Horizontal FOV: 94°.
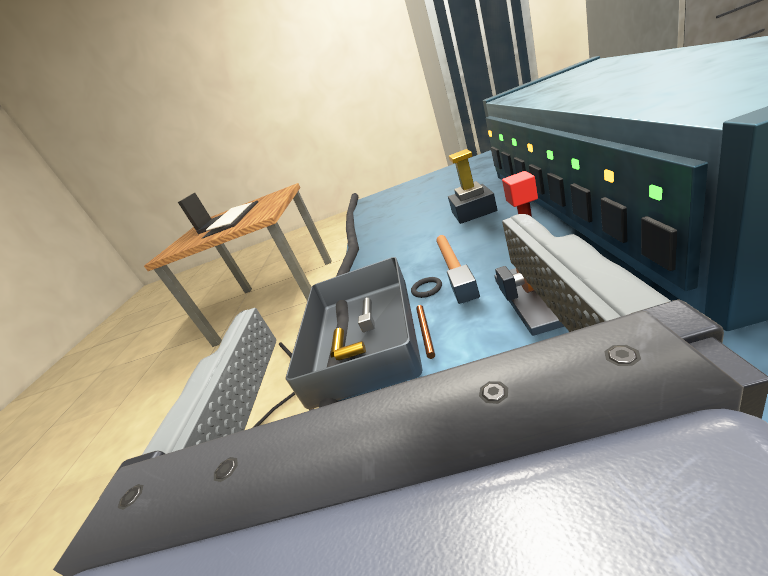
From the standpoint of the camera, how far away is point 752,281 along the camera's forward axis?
0.338 meters

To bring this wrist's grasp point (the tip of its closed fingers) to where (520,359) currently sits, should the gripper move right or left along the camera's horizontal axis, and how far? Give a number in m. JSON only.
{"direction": "right", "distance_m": 0.025}

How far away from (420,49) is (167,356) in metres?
3.162

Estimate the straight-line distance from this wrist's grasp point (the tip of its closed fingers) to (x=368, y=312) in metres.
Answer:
0.451

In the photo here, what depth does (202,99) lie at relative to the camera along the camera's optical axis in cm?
405.2

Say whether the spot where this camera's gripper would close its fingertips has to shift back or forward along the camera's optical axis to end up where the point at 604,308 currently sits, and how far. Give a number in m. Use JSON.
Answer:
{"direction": "back", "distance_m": 0.072}

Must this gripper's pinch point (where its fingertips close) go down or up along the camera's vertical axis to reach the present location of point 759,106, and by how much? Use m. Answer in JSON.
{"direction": "up", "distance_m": 0.156}

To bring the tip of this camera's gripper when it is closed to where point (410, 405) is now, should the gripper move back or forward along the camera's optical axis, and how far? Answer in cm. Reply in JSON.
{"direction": "back", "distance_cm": 9.3}

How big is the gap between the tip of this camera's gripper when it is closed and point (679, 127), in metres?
0.370

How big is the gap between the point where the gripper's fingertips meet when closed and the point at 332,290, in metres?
0.540

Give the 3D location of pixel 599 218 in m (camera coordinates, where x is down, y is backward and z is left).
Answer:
(-0.100, -0.516, -0.311)

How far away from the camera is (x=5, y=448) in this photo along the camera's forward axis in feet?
8.350

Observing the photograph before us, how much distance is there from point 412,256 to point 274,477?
72.6cm

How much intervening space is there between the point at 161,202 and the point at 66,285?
4.617 feet

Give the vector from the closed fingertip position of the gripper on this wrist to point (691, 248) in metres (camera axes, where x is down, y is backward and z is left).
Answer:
(-0.039, -0.208, -0.314)

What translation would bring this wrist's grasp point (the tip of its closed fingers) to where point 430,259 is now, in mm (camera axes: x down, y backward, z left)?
(-57, -577, -97)

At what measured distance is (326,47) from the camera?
3862mm

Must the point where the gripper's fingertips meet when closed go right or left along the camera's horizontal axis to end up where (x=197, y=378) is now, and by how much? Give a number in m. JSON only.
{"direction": "left", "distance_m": 0.062}

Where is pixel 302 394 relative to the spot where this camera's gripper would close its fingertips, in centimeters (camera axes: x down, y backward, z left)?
(14.0, -31.1, 10.5)

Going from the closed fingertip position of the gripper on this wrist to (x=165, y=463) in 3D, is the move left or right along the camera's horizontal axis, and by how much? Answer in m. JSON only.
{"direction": "left", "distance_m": 0.043}
